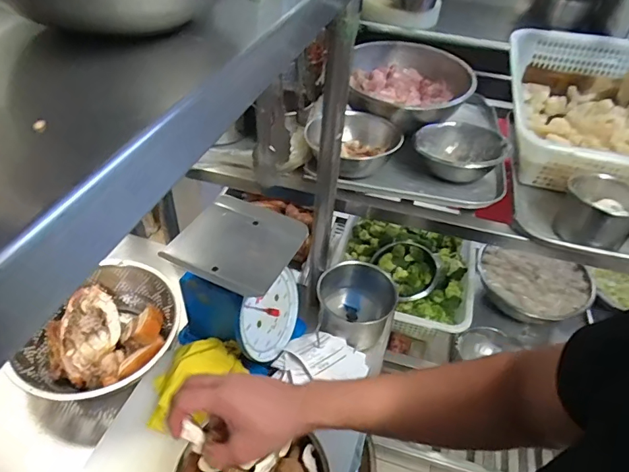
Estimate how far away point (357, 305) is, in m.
0.748
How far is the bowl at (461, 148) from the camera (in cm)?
82.1
